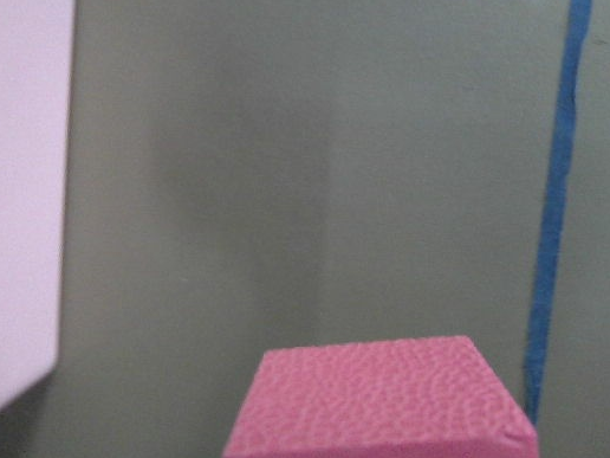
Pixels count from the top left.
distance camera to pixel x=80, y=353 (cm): 29.2
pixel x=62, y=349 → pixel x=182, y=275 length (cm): 7.6
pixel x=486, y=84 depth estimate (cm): 25.5
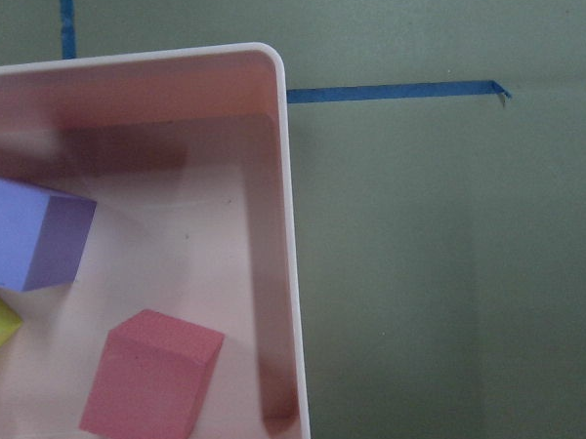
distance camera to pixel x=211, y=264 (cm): 33.1
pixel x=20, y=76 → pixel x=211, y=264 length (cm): 16.5
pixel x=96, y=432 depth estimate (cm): 27.7
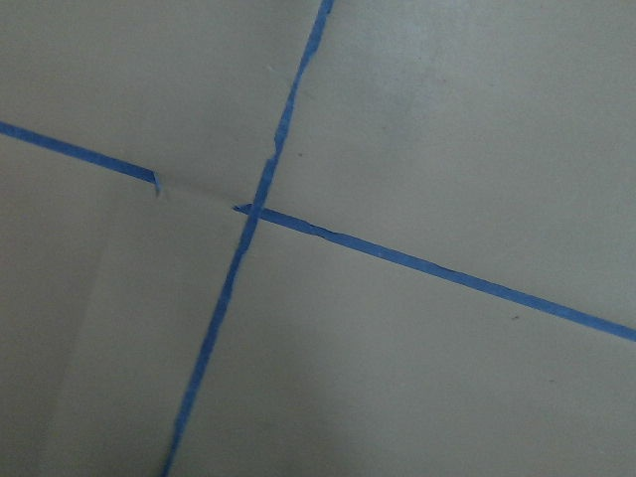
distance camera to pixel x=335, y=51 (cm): 38.7
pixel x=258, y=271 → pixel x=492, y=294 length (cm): 20.1
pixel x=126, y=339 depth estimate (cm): 38.7
